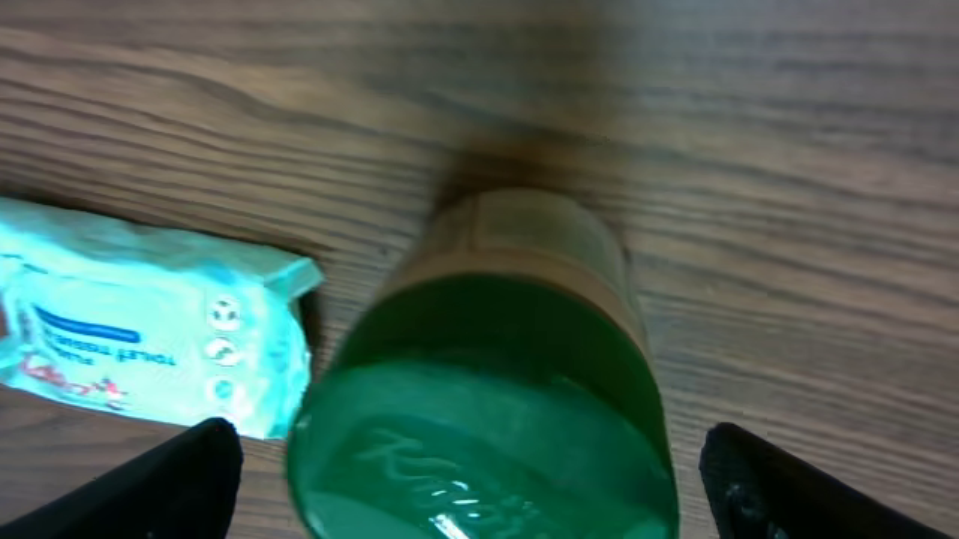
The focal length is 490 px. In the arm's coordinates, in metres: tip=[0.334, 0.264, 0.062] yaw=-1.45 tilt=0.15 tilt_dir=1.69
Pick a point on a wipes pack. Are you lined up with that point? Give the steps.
Wipes pack: pixel (152, 334)
Going straight down, the gripper lands at: (508, 288)
Offset right in the picture ≈ -0.115 m
Offset up in the picture ≈ -0.015 m
Picture right, in the arm's axes = (cos(yaw), sin(yaw)) = (cos(-1.45), sin(-1.45)) = (0.121, -0.993)
Picture up, in the arm's axes = (-sin(yaw), cos(yaw)) = (0.993, 0.121)
Move = offset right × picture right + offset up × picture up = -0.115 × (0.121, -0.993) + (-0.015) × (0.993, 0.121) = (-0.029, 0.112) m
Target = tip + move = (0.334, 0.264) + (-0.029, 0.112) = (0.305, 0.376) m
Length of the move = √((-0.029)² + 0.112²) = 0.116 m
Lined up (within 0.02 m)? 0.116 ≥ 0.02, so no
